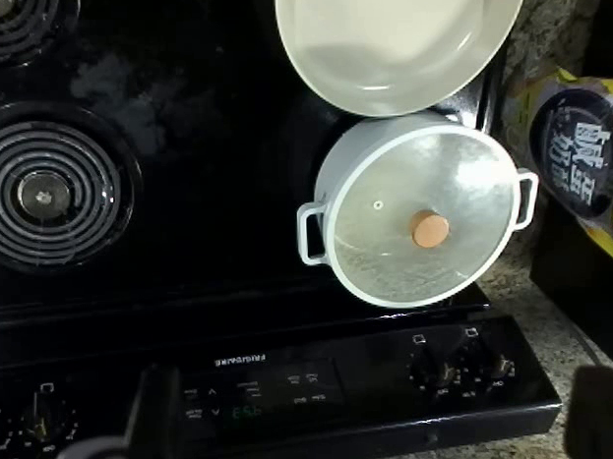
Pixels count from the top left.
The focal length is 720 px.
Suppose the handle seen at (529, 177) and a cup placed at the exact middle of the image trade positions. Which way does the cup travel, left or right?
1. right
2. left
1.
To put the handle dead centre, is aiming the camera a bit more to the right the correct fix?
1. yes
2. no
1.
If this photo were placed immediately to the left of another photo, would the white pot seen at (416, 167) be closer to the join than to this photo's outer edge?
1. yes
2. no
1.
